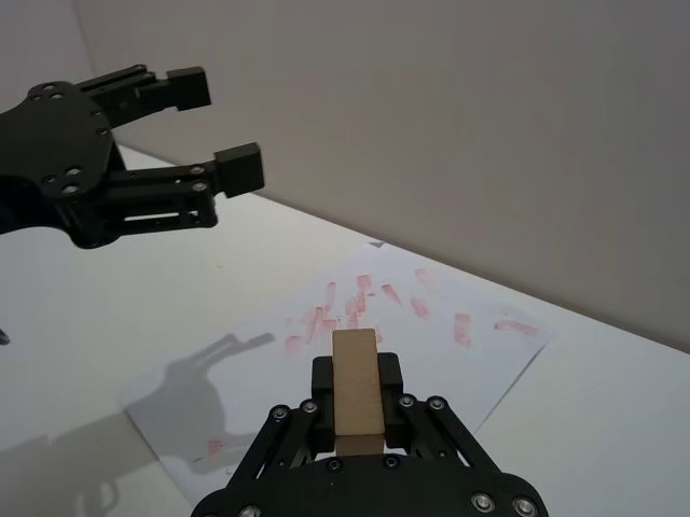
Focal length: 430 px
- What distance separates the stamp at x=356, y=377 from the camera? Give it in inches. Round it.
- Approximately 6 in.
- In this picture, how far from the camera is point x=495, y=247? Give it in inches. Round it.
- It's 16 in away.
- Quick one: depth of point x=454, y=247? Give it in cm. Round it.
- Its depth is about 45 cm.
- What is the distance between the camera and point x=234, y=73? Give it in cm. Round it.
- Somewhere near 51 cm.
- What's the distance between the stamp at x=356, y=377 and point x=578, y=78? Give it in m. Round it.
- Best guess: 0.28 m.
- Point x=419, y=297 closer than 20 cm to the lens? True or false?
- False.
